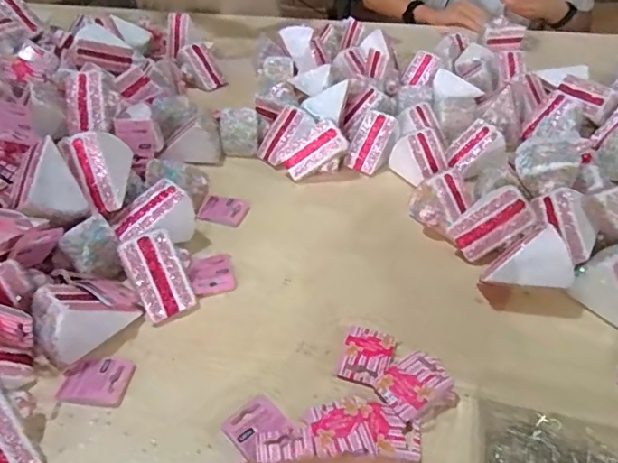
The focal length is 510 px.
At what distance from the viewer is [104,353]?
46.9cm

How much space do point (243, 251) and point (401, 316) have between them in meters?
0.190

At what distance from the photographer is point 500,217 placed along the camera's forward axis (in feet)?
1.848

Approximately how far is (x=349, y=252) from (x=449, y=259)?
11.5 cm

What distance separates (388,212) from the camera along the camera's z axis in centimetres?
64.2

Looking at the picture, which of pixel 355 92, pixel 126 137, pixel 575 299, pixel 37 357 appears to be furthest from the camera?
pixel 355 92

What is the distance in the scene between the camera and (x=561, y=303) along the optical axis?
0.538 m

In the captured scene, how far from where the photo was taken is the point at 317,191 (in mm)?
674

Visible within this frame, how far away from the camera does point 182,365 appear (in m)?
0.463

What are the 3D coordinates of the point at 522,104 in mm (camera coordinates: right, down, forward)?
(331, -197, 788)

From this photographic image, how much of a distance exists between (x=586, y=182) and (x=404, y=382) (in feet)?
1.138

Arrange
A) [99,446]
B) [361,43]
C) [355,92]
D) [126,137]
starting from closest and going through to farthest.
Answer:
[99,446] < [126,137] < [355,92] < [361,43]

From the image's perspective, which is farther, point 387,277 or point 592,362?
point 387,277

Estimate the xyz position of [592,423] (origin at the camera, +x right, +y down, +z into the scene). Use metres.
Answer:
(0.239, 0.163, 0.430)

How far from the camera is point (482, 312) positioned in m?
0.526

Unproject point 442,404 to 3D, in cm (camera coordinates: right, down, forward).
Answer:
(11.5, 15.0, 44.1)

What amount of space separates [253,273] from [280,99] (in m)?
0.324

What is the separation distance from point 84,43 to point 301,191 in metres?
0.385

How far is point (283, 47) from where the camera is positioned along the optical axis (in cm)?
89.3

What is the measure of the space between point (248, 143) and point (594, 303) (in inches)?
18.38

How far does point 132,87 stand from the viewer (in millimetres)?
753

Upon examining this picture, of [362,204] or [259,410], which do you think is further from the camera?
[362,204]

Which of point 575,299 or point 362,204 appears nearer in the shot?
point 575,299
